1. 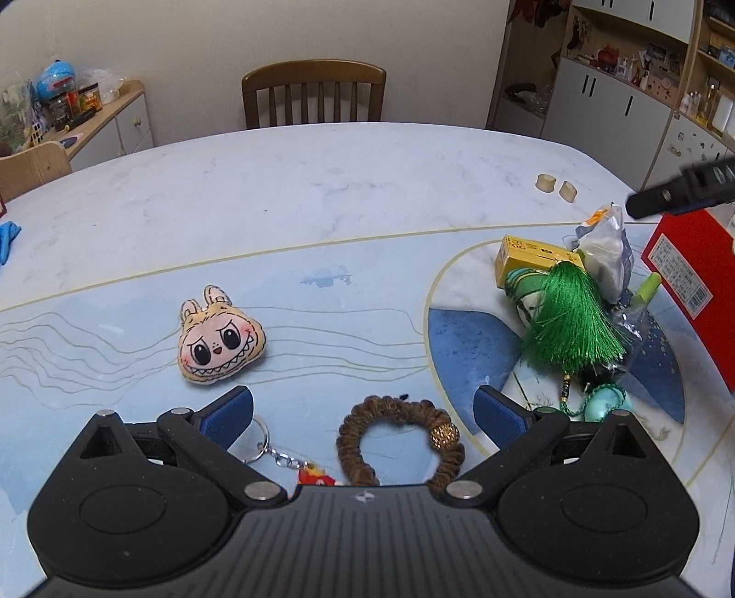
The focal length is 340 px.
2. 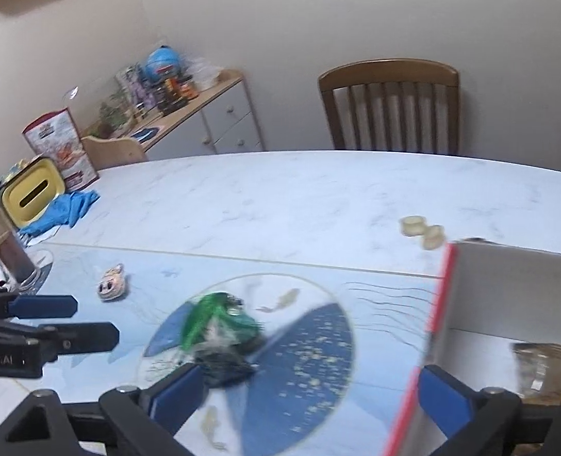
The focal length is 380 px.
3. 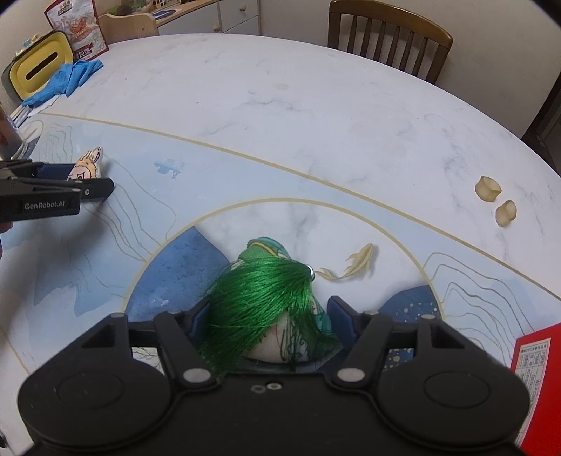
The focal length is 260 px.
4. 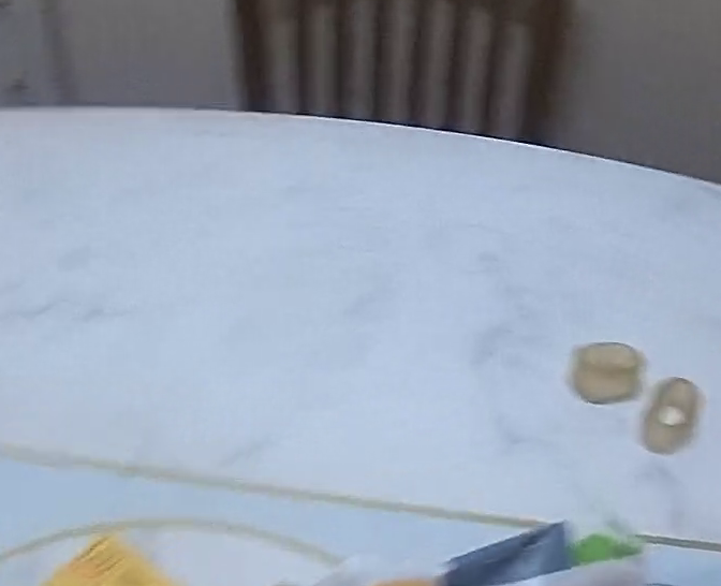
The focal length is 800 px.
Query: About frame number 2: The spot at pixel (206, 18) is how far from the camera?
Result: Depth: 1.282 m.
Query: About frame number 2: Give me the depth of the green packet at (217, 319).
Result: That's 0.374 m.
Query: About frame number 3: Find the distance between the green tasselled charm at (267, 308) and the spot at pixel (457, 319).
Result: About 0.159 m.
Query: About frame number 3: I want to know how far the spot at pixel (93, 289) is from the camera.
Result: About 0.176 m from the camera.
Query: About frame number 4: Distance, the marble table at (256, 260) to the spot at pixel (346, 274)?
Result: They're about 0.047 m apart.
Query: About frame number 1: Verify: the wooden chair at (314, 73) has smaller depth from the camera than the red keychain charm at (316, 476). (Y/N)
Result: N.
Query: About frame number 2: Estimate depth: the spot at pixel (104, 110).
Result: Depth: 1.117 m.
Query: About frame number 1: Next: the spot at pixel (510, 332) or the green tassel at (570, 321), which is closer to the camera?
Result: The green tassel at (570, 321) is nearer the lens.
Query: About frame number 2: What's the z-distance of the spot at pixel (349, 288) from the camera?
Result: About 0.423 m from the camera.
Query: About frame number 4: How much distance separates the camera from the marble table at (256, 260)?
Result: The marble table at (256, 260) sits about 0.411 m away.
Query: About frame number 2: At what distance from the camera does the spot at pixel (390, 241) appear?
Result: About 0.466 m from the camera.
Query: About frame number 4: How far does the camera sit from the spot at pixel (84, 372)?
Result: About 0.346 m.
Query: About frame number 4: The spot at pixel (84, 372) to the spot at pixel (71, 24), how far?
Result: approx 1.025 m
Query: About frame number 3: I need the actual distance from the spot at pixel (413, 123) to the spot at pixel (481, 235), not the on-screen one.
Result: Straight line: 0.156 m.
